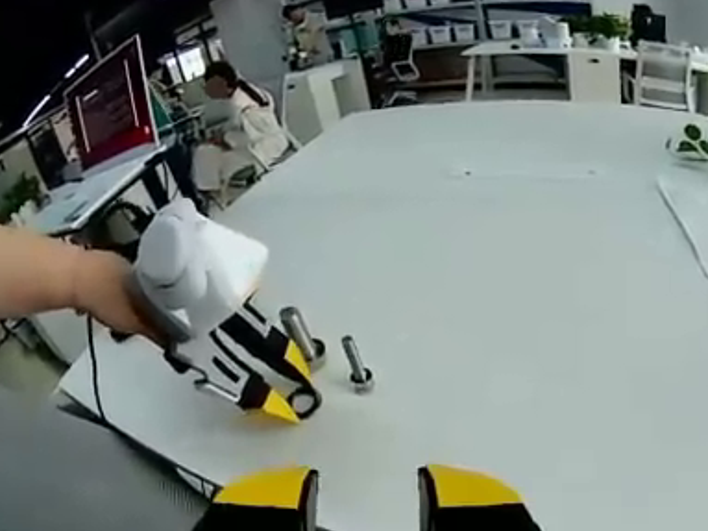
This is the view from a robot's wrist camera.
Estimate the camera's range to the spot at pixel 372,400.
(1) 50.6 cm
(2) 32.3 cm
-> (2)
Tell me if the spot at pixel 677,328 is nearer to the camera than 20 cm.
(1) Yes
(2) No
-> (2)
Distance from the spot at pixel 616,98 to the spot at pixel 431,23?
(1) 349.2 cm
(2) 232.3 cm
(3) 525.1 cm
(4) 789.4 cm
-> (1)
